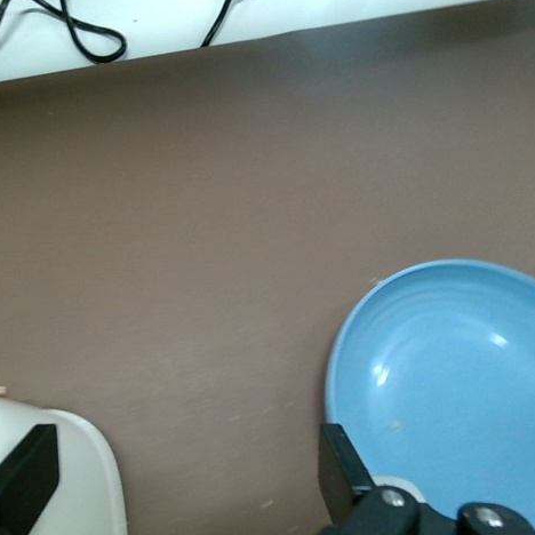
> Camera view: the blue plate near x=466, y=365 left or right of the gripper?
A. right
B. left
A
> What is the projected distance from the fingertips to the blue plate near x=466, y=365 along the approach direction?
A. 6.3 cm
B. 3.0 cm
C. 28.7 cm
D. 13.5 cm
D
